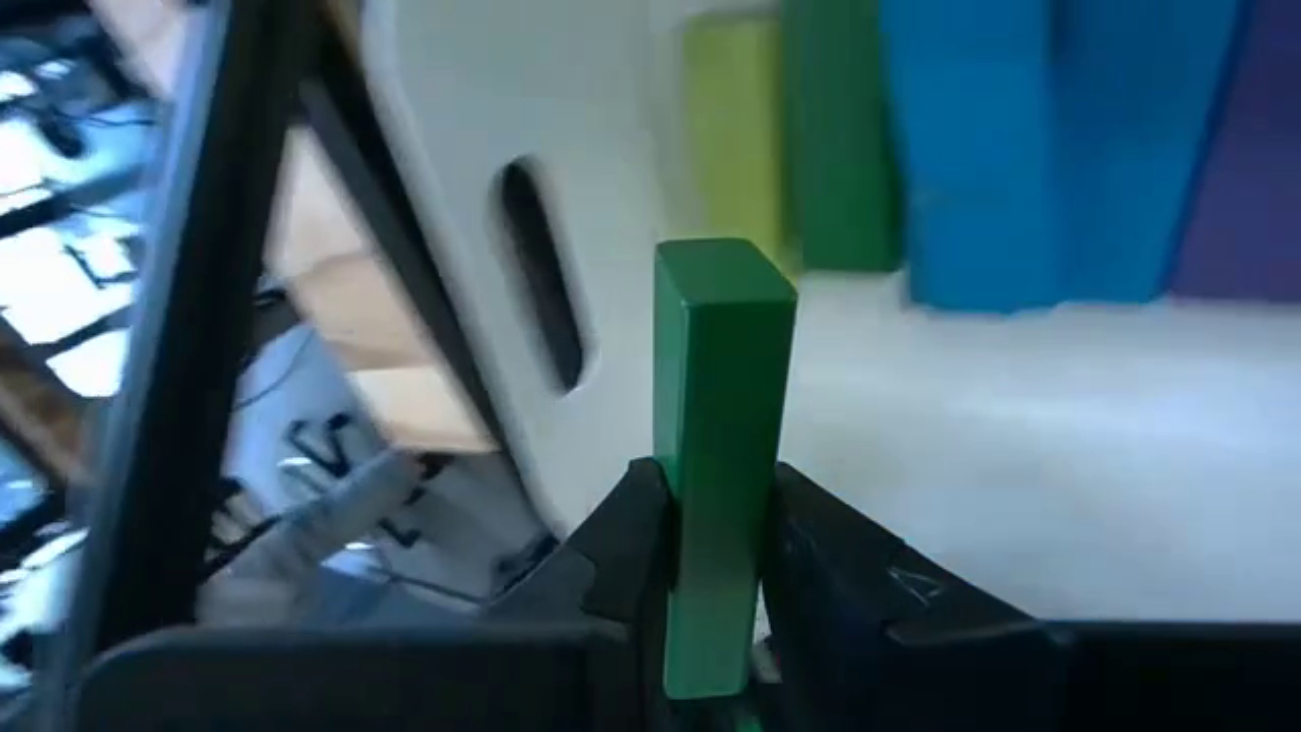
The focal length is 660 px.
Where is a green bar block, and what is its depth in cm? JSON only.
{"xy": [724, 295], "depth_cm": 8.0}
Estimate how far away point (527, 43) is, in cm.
18.7
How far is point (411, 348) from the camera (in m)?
0.296
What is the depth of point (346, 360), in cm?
33.4
